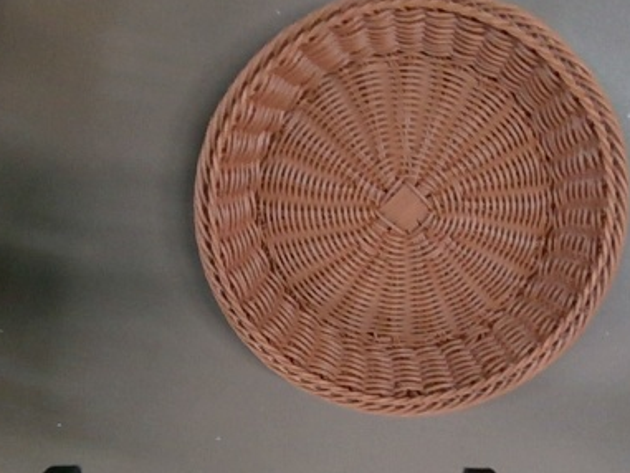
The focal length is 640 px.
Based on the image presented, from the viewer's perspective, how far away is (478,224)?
1.564 feet

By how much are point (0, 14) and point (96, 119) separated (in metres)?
0.100

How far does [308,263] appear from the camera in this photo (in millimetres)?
489

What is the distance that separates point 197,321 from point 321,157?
16.6 cm

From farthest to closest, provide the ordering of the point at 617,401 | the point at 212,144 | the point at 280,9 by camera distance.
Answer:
the point at 617,401
the point at 280,9
the point at 212,144

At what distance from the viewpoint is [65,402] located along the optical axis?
0.536 metres

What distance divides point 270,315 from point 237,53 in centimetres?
19.3

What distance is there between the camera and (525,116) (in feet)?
1.503

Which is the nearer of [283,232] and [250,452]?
[283,232]

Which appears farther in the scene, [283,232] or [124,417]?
[124,417]

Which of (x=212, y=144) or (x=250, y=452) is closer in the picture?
(x=212, y=144)

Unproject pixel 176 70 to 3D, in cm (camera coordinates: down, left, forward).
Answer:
(-12.2, 10.2, 48.2)

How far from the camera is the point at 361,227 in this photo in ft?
1.585

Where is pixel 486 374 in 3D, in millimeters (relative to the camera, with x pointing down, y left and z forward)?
(101, -126, 461)

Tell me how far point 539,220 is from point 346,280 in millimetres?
150

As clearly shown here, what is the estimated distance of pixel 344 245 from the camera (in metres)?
0.486

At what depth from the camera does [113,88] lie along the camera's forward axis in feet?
1.597

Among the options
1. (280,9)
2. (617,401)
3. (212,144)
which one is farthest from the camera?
(617,401)

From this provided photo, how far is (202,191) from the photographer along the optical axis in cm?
44.7

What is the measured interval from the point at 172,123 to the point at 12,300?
198 millimetres

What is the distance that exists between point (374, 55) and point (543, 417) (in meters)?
0.318

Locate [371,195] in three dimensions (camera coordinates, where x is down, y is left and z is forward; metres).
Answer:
(-0.030, -0.042, 0.479)

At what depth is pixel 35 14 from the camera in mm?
480
